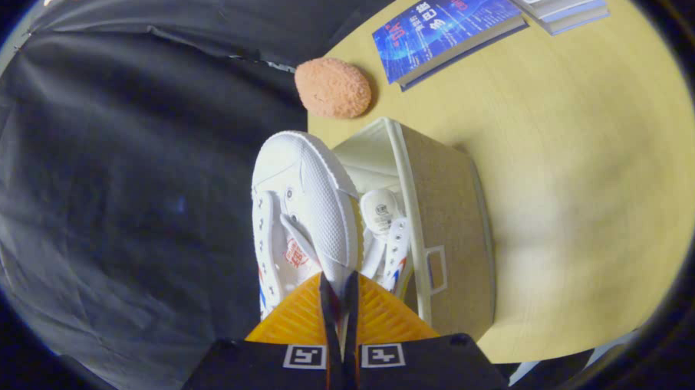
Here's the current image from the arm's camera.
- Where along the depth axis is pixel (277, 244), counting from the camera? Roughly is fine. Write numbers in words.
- seventeen centimetres
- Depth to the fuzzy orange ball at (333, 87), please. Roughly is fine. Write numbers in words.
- forty-three centimetres
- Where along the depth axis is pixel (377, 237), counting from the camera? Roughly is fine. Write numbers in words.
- thirty-one centimetres
